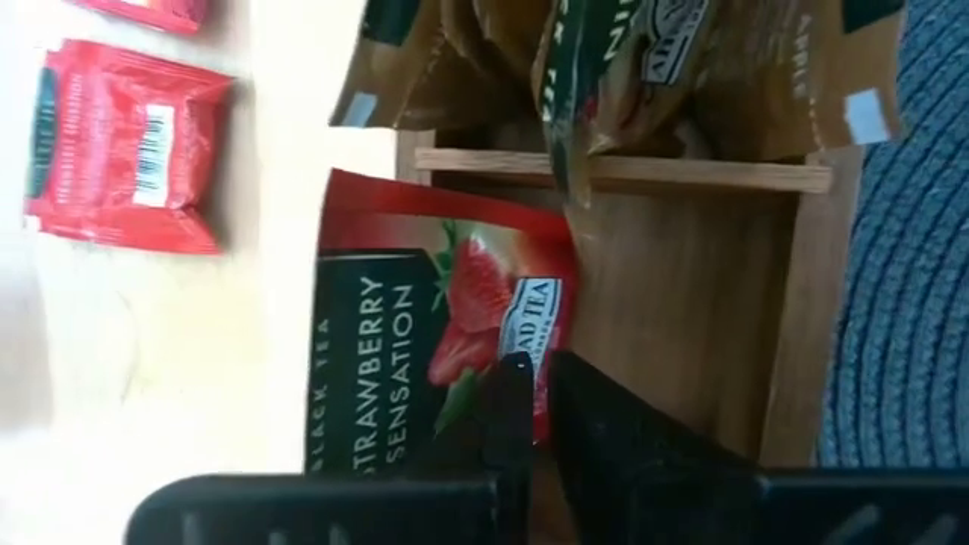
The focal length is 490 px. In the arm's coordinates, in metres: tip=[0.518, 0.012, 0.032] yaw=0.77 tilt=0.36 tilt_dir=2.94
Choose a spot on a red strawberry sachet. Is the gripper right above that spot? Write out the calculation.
Red strawberry sachet: at (439, 356)
Where the gripper would land: (544, 342)
Error right in the image ≈ -0.014 m
Error up in the image ≈ 0.007 m (as if seen from straight overhead; perspective puts the point's pixel below the landing spot)
Image right, in the arm's axes = (cos(yaw), sin(yaw)) = (cos(0.77), sin(0.77)) = (0.718, 0.696)
Image up, in the arm's axes = (-sin(yaw), cos(yaw)) = (-0.696, 0.718)
Move = error right × image right + error up × image up = -0.014 × (0.718, 0.696) + 0.007 × (-0.696, 0.718) = (-0.015, -0.005) m
Goal = tip + move = (0.518, 0.012) + (-0.015, -0.005) = (0.503, 0.007) m
Distance to move = √((-0.015)² + (-0.005)²) = 0.016 m
Lined up (within 0.02 m)? 0.016 < 0.02, so yes
